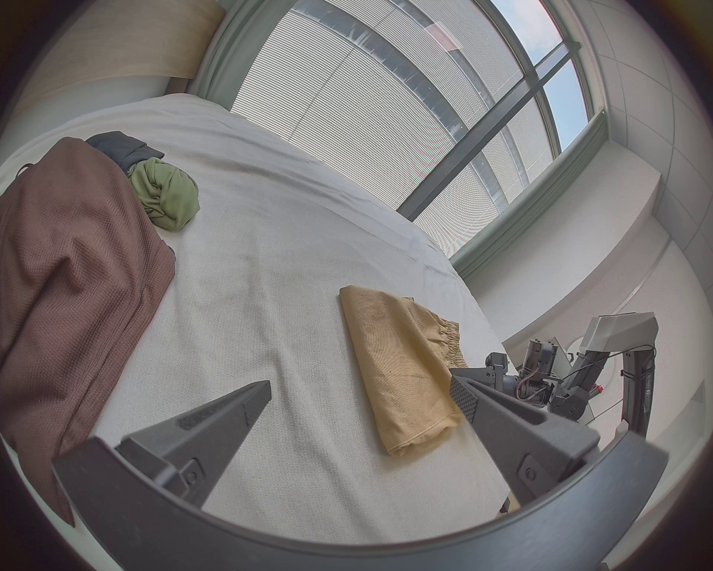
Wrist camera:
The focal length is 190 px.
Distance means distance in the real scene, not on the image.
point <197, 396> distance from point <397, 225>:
39.4 in
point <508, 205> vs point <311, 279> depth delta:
44.4 in
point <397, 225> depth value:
37.9 in
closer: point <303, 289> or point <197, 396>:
point <197, 396>
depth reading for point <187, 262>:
6.9 in
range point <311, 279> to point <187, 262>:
6.7 in
